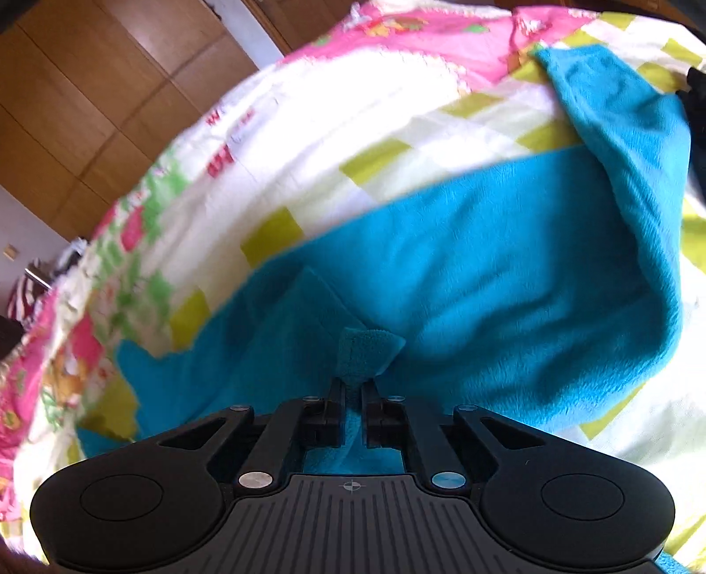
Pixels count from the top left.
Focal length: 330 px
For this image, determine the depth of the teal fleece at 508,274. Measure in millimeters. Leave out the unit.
154
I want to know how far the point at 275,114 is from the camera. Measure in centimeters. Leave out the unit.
31.3
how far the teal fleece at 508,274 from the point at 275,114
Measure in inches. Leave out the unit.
11.9
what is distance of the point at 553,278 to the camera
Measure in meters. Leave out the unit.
0.143
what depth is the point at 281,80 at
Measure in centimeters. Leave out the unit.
50.7
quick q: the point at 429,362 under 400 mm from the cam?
Yes.
